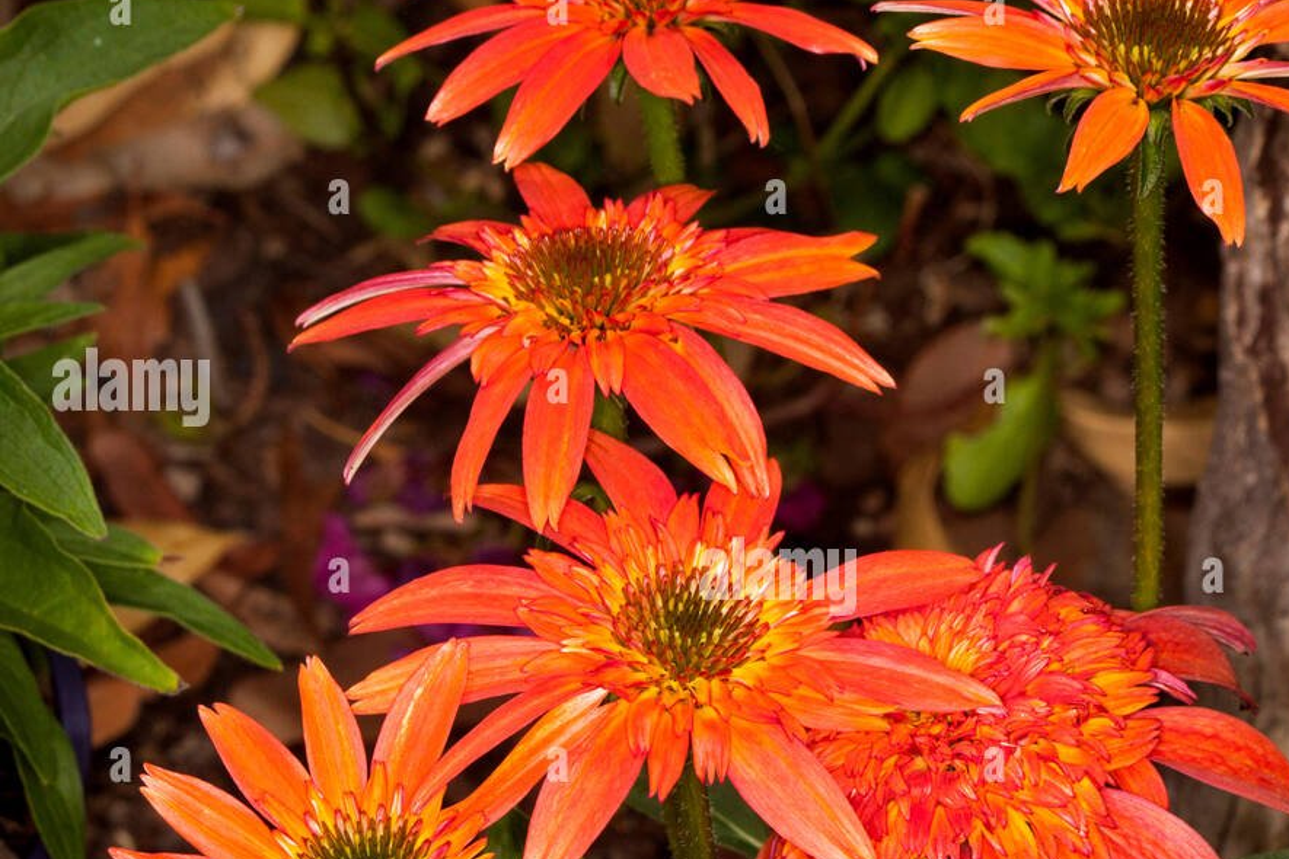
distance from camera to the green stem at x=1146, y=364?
17 inches
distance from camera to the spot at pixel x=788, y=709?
15 inches
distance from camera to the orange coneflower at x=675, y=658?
15 inches
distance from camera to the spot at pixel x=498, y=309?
17 inches
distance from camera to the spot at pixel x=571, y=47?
18 inches
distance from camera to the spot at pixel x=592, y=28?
18 inches
